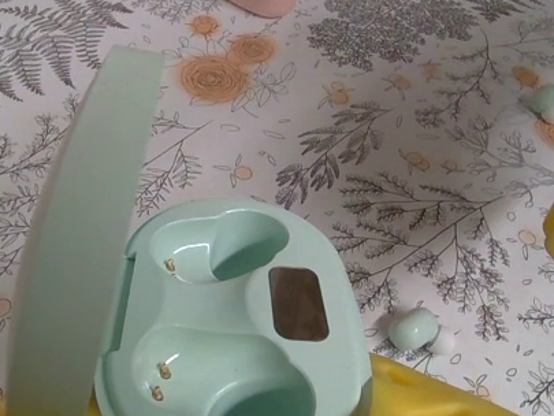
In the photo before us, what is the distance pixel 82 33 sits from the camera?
1.082ft

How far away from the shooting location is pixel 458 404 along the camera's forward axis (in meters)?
0.073

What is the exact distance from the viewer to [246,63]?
1.105 ft

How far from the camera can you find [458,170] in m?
0.307

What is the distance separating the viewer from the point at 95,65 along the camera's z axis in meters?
0.314

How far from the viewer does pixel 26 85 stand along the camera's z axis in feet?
0.962

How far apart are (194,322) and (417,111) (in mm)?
283

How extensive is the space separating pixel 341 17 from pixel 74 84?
198mm

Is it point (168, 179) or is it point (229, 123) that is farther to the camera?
point (229, 123)

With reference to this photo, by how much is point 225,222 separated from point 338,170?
195 millimetres

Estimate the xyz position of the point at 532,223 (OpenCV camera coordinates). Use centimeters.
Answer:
(13.3, 0.8, 29.2)

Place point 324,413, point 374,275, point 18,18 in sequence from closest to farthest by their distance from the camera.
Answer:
point 324,413 → point 374,275 → point 18,18

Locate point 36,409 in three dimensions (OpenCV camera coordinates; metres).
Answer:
(-0.028, 0.023, 0.059)

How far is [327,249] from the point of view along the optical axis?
97mm

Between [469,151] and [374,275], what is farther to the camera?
[469,151]

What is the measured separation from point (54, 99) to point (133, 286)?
0.795 feet

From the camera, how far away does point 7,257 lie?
0.225 metres

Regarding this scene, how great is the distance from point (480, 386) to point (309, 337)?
17.8 cm

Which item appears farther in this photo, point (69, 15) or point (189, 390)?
point (69, 15)

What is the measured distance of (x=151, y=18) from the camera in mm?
352

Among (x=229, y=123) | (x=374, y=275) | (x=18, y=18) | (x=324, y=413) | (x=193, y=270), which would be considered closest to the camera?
(x=324, y=413)

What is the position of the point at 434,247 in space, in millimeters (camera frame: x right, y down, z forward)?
(76, 19, 271)

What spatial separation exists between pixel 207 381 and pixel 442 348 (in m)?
0.182
